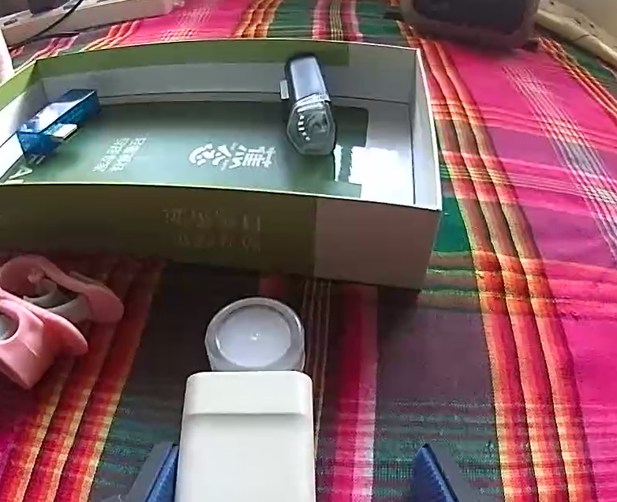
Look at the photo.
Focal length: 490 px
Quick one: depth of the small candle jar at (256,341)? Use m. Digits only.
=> 0.130
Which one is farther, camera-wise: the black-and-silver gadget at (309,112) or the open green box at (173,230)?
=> black-and-silver gadget
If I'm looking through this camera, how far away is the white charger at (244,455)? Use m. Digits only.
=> 0.101
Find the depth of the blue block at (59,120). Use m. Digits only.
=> 0.239
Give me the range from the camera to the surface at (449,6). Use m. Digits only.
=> 0.360
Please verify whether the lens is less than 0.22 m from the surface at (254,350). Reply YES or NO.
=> YES
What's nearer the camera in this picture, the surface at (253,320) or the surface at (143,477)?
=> surface at (143,477)
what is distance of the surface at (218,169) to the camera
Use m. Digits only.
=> 0.218
